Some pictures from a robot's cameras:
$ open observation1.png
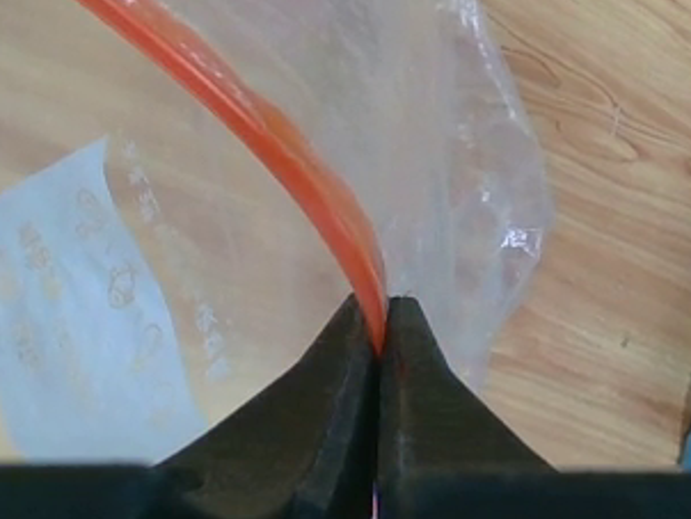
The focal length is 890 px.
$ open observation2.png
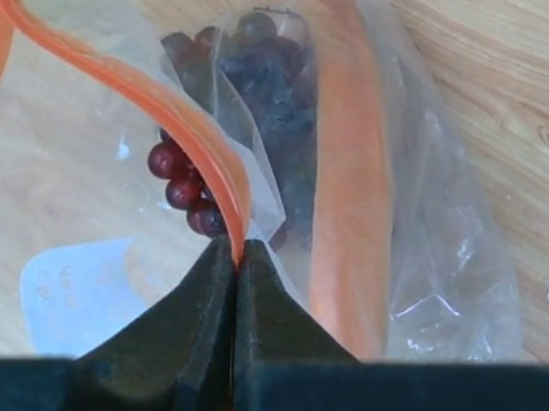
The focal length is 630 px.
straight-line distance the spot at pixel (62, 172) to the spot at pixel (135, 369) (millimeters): 323
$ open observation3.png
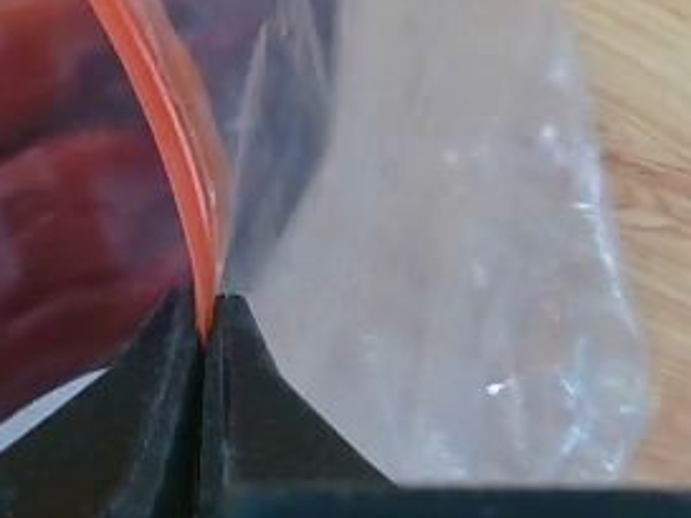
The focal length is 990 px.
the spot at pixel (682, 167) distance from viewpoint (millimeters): 385
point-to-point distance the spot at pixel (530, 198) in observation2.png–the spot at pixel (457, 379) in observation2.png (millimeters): 333
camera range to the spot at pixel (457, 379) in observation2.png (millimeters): 34
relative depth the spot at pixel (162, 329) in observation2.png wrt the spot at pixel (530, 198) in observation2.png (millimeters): -250
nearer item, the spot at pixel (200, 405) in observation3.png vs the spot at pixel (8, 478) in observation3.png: spot at pixel (8, 478) in observation3.png
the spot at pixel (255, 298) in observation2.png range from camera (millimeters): 104
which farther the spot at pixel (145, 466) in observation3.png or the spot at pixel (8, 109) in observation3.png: spot at pixel (8, 109) in observation3.png
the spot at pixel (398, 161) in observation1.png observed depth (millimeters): 363
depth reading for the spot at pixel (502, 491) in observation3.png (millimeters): 35
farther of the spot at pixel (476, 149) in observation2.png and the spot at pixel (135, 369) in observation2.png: spot at pixel (476, 149) in observation2.png
